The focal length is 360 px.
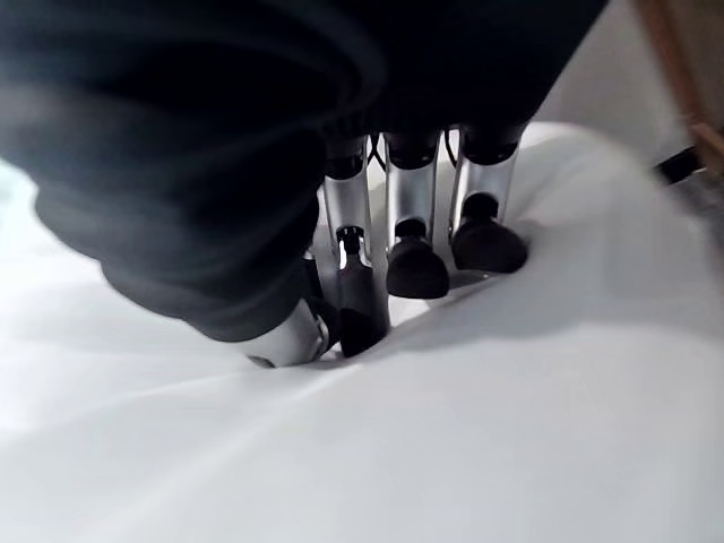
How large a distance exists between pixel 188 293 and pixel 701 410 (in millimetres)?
155

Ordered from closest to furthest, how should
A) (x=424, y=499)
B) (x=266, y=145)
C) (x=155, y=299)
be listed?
1. (x=266, y=145)
2. (x=155, y=299)
3. (x=424, y=499)

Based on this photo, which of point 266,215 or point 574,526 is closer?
point 266,215

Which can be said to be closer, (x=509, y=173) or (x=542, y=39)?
(x=542, y=39)

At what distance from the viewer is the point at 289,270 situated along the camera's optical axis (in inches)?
3.61

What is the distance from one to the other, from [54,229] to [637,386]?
0.17 metres

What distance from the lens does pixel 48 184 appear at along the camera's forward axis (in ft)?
0.21

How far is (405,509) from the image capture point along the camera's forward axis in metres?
0.12

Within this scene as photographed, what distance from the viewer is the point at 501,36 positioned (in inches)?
2.93

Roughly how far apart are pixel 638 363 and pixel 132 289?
157mm

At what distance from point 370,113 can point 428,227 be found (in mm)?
65

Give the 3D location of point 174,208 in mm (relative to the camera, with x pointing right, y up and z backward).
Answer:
(-31, 15, -65)

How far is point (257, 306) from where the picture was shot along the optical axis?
0.10m

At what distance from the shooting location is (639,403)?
0.12m

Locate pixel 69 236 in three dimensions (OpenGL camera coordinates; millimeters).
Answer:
(-59, 11, -77)

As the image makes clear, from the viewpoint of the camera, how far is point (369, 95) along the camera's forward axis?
68mm

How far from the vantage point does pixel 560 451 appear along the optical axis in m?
0.11
